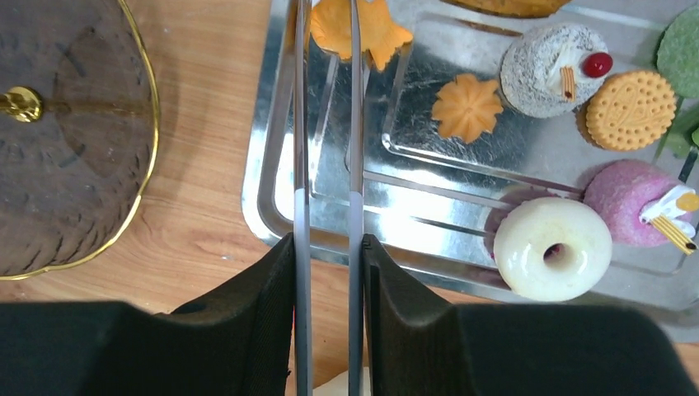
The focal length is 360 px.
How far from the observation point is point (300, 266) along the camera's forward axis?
0.127 m

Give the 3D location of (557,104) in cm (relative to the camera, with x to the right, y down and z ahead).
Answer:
(12.3, -5.3, 20.4)

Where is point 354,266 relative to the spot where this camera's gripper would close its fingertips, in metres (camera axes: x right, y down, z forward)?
(0.009, 0.006, -0.023)

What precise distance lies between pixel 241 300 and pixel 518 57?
0.209m

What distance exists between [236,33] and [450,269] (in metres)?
0.217

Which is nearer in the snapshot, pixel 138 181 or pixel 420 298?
pixel 420 298

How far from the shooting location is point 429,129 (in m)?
0.237

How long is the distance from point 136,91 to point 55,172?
0.091 metres

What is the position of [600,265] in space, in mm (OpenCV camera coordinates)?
(155, 42, 214)

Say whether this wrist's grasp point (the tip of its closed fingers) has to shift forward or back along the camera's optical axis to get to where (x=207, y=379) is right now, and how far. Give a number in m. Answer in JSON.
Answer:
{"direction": "back", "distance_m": 0.096}

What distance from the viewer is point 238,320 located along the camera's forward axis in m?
0.061

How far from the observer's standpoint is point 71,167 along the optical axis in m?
0.258

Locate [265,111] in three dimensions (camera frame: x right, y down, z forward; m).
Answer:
(-0.053, -0.056, 0.235)

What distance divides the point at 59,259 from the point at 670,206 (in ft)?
1.286

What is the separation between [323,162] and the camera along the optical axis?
9.66 inches

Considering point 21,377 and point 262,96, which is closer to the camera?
point 21,377

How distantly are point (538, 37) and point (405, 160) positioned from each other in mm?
104

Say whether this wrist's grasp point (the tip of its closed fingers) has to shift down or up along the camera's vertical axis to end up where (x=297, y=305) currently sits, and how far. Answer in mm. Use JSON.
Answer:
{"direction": "down", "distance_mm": 18}

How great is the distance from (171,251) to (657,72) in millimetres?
352

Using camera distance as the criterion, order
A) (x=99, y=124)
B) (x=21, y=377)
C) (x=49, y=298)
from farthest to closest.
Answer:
1. (x=49, y=298)
2. (x=99, y=124)
3. (x=21, y=377)

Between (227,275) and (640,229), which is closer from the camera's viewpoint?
(640,229)

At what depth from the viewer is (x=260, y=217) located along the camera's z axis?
24.8cm

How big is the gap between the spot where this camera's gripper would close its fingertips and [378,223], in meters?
0.108

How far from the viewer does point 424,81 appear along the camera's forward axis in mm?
230

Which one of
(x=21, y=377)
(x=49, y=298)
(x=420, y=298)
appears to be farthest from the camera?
(x=49, y=298)

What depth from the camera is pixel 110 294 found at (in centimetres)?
28.1

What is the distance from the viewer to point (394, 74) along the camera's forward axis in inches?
9.07
